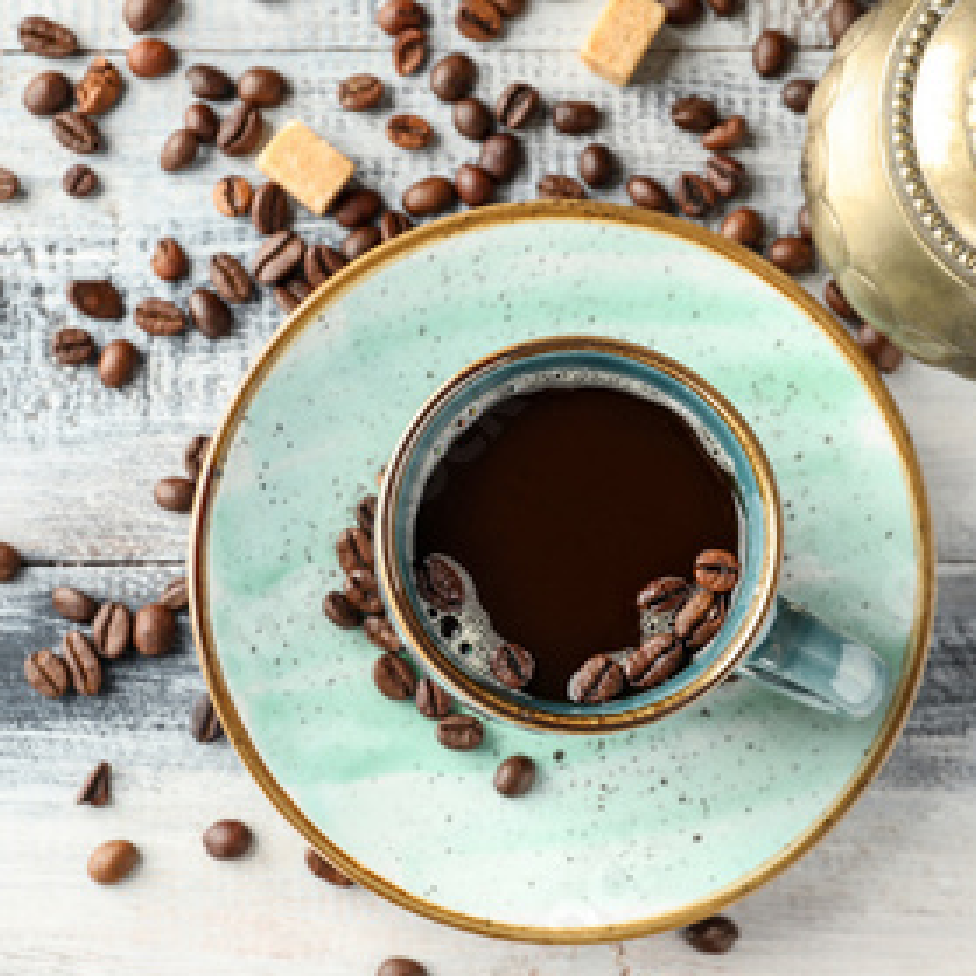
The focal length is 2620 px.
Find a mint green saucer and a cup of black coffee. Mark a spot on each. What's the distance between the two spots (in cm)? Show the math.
Mint green saucer: at (585, 792), depth ≈ 52.3 cm
Cup of black coffee: at (596, 547), depth ≈ 49.9 cm
Difference in the image plane ≈ 4.9 cm
Depth difference = 52.3 − 49.9 = 2.4 cm
Total distance = √(difference in the image plane² + depth difference²) = √(4.9² + 2.4²) = 5.5 cm
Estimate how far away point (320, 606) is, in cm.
52.3
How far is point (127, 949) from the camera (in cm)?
57.0
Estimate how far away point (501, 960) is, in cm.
56.7
